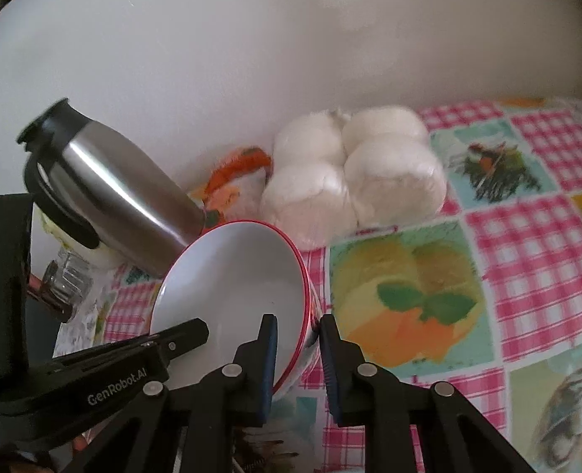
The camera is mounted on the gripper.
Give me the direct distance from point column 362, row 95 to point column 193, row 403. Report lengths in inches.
Just about 14.6 inches.
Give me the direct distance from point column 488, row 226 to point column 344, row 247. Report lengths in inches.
Just about 4.9 inches.
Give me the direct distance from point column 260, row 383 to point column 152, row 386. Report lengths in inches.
Just about 1.4 inches.
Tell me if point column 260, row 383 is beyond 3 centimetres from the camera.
yes
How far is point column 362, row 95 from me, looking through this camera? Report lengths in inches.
That's 12.1 inches.
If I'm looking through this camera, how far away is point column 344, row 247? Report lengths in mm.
Its depth is about 212 millimetres.
